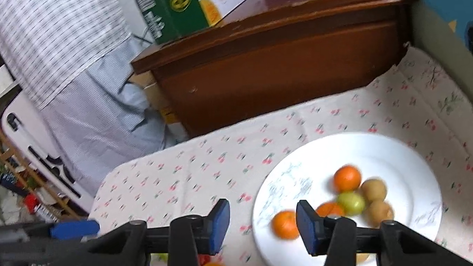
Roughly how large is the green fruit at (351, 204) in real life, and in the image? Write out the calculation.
True size ≈ 2.5 cm
Edges: (349, 191), (353, 216)
Apparent size = √((353 − 349)² + (216 − 191)²) = 25 px
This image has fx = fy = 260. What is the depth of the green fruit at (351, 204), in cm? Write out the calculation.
Distance from the camera = focal length × true size ÷ apparent size = 260 × 2.5 ÷ 25 = 26.0 cm
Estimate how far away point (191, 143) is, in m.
0.447
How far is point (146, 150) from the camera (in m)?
0.683
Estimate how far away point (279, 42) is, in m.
0.378
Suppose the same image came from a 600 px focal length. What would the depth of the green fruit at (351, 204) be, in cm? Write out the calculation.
Distance from the camera = focal length × true size ÷ apparent size = 600 × 2.5 ÷ 25 = 60.0 cm
